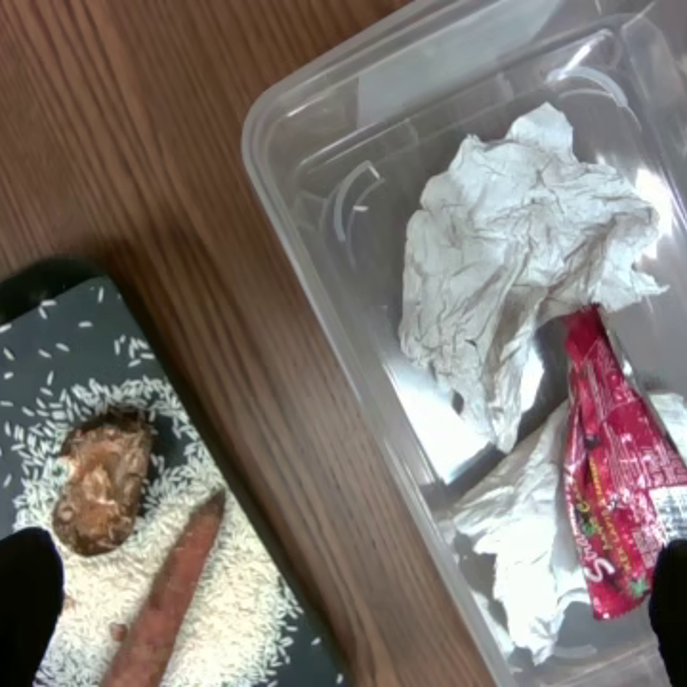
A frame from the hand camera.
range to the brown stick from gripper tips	24.3 cm.
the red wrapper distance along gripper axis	14.5 cm.
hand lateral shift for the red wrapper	Right by 12.2 cm.
